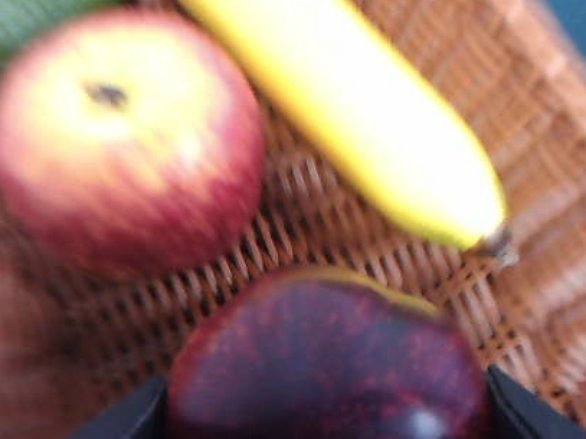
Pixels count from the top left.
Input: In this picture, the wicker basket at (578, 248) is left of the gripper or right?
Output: right
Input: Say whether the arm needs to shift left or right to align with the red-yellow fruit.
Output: left
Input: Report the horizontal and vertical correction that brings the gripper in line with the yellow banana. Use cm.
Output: left: 0.4 and up: 4.7
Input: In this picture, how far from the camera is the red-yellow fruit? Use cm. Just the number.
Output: 15.3
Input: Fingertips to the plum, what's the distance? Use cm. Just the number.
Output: 3.0
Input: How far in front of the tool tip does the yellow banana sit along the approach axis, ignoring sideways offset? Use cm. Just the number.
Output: 9.2
